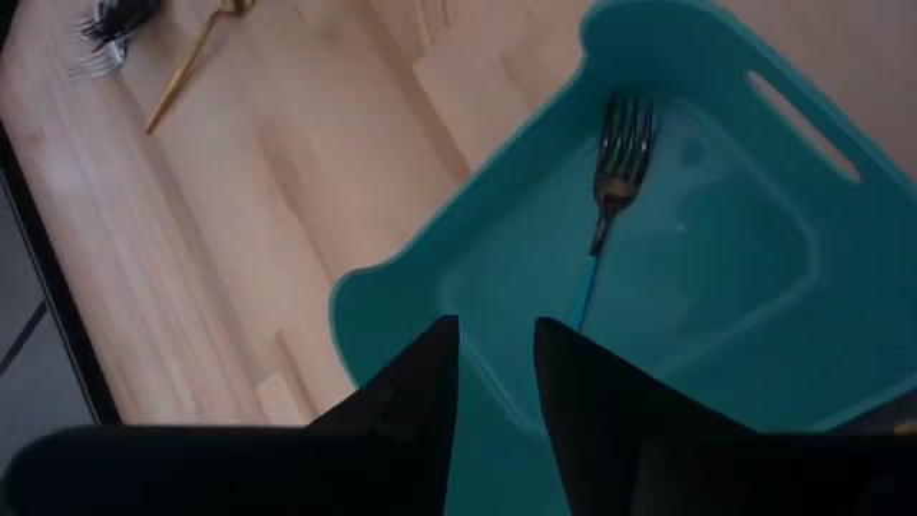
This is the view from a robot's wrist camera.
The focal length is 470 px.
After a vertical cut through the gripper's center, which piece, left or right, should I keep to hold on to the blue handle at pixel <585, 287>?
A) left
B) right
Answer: B
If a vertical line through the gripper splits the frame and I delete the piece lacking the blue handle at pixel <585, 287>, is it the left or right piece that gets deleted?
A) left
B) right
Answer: A
